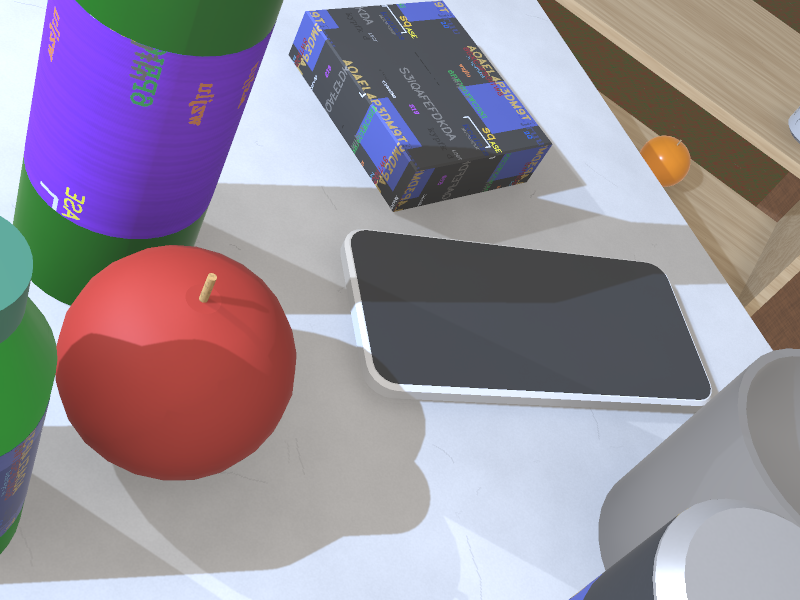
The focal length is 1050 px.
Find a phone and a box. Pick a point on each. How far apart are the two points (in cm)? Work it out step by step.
Phone: at (517, 325), depth ≈ 40.7 cm
Box: at (417, 101), depth ≈ 43.8 cm
Difference in the image plane ≈ 10.1 cm
Depth difference = 43.8 − 40.7 = 3.1 cm
Total distance = √(difference in the image plane² + depth difference²) = √(10.1² + 3.1²) = 10.6 cm
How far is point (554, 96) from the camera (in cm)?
52.5
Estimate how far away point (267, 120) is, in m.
0.436
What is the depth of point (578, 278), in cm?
43.7
